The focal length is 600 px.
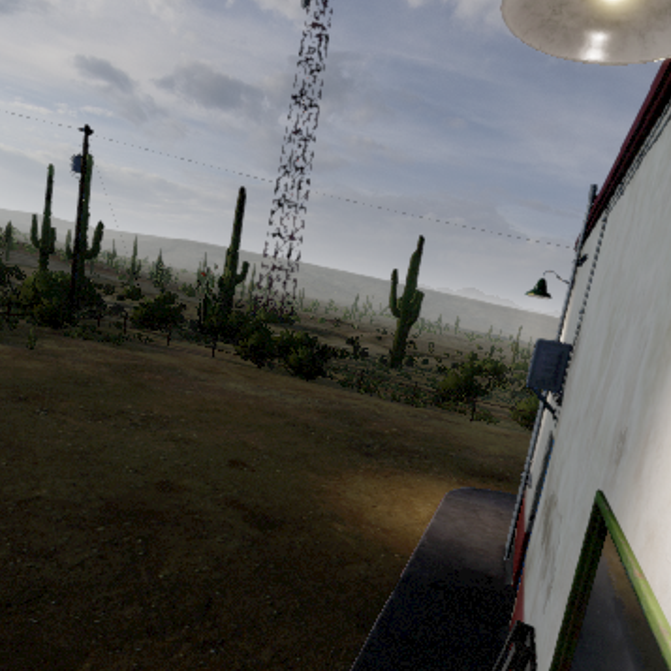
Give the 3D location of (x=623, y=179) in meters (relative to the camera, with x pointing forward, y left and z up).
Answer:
(5.72, -2.68, 1.39)

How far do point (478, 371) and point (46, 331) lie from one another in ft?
126

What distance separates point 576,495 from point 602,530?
38.1 inches

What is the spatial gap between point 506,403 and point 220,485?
2999cm

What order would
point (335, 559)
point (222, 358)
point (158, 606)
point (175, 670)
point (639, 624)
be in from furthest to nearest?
point (222, 358), point (335, 559), point (158, 606), point (175, 670), point (639, 624)

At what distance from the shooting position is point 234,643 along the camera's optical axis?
5239 mm

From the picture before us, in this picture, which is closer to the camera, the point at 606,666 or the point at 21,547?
the point at 606,666

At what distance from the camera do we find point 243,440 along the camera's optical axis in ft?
41.7

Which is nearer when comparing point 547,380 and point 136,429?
point 547,380

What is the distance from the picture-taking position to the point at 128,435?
1179 centimetres

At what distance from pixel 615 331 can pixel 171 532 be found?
234 inches

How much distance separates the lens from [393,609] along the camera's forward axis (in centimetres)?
632

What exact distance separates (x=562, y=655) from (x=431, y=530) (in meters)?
6.51

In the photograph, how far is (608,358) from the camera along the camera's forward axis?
3774 mm

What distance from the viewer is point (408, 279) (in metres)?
43.1

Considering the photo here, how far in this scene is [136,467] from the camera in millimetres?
9928

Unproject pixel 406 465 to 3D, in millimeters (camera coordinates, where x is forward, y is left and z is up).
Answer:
(13136, -1623, -2993)

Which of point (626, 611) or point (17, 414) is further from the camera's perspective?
point (17, 414)

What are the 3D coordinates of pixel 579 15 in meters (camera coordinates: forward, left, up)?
(1.54, -0.59, 0.74)

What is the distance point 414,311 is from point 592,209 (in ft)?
125

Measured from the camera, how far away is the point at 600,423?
11.2ft

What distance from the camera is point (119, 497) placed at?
8.52 metres

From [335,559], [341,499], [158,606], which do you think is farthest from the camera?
[341,499]
